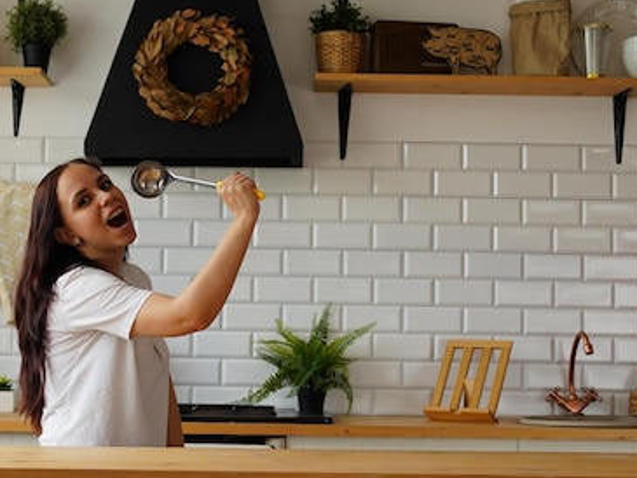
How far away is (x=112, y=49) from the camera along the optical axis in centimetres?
491

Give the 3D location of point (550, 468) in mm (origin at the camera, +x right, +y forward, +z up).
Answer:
(385, 2329, -381)

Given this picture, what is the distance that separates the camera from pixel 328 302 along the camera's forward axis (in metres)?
4.87

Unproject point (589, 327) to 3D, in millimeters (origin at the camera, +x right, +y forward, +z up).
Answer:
(946, 4920, -309)

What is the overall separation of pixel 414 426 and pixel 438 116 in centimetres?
119

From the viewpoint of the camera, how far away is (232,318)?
4.85 metres

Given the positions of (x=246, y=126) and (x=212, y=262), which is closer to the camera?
(x=212, y=262)

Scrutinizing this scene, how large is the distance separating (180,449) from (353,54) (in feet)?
8.01

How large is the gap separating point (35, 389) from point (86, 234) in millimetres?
328

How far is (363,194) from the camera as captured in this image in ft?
16.1

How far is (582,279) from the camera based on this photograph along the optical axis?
494 centimetres

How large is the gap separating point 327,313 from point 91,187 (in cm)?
209

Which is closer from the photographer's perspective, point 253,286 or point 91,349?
point 91,349

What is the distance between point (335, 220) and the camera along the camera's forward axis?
489cm

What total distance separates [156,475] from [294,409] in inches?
103

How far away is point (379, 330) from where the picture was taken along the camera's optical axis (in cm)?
488

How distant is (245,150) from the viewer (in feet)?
15.3

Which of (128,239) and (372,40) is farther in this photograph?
(372,40)

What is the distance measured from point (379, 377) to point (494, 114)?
40.0 inches

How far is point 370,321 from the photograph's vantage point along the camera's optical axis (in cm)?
488

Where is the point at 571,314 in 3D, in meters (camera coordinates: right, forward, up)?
(0.89, 4.92, -0.27)
